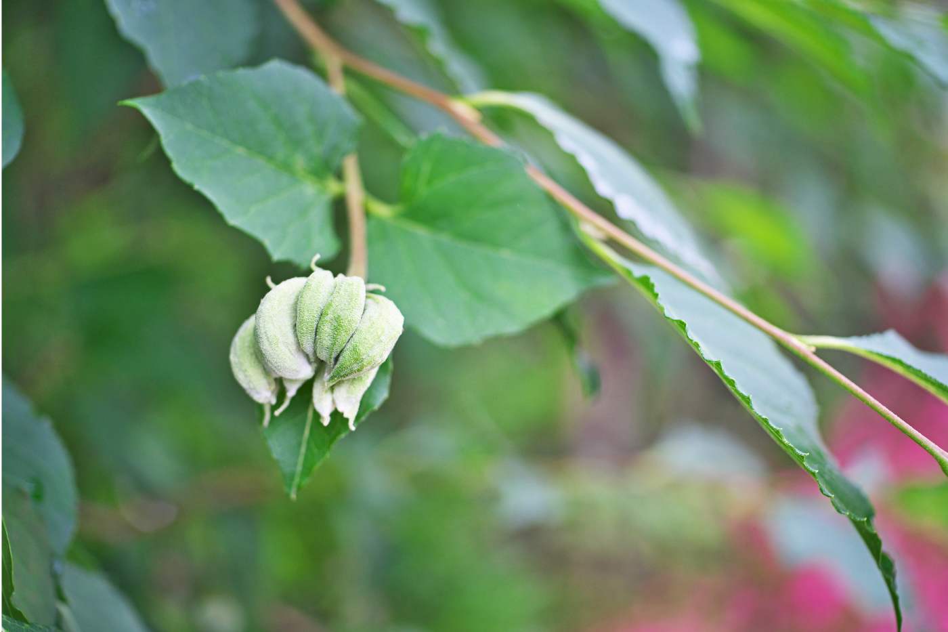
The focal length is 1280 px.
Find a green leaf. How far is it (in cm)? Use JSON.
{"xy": [760, 392], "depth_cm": 29.8}
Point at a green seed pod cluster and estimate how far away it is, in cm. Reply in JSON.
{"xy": [315, 343], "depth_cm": 26.5}
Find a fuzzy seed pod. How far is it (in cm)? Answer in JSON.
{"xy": [282, 332], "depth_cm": 26.3}
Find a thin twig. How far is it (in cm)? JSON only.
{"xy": [351, 184], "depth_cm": 31.8}
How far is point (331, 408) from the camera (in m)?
0.273
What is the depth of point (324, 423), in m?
0.272
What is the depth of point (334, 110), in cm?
31.2
